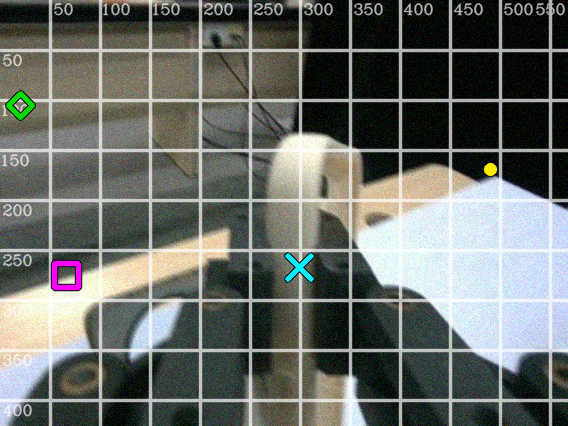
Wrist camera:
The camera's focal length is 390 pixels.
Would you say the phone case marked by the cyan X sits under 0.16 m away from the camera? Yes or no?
Yes
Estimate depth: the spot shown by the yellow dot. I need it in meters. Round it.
1.16 m
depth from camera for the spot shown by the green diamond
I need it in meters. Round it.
1.25 m
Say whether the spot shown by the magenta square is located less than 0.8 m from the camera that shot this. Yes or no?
No
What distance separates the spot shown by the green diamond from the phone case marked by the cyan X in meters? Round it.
1.53 m
